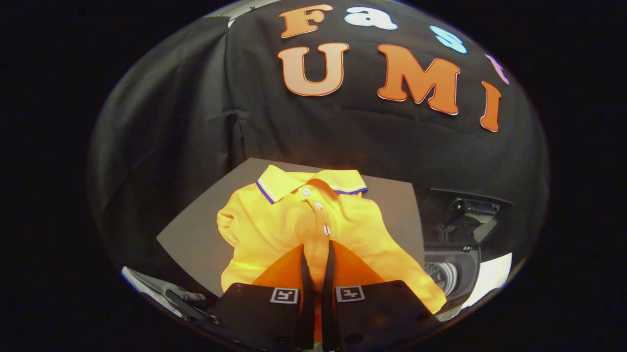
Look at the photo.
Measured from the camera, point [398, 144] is 63cm away.
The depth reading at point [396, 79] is 45cm.
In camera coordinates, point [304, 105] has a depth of 65cm.
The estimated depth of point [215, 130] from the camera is 54cm.
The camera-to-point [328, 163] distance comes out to 79cm.
